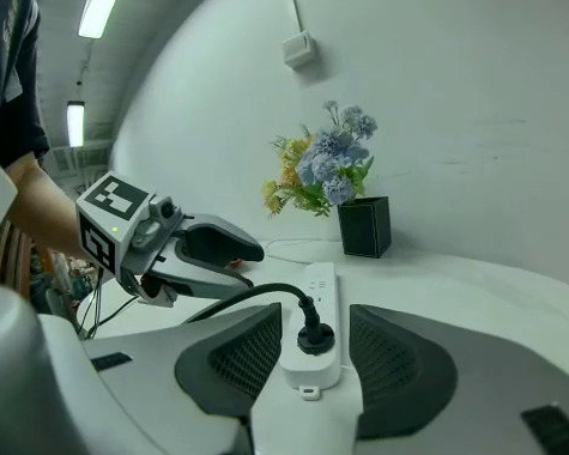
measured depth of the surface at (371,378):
0.078 meters.
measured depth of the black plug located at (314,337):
0.154 meters.
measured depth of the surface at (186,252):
0.225 meters.
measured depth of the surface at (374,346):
0.079 meters.
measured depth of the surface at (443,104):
0.272 meters.
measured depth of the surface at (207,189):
0.880 meters.
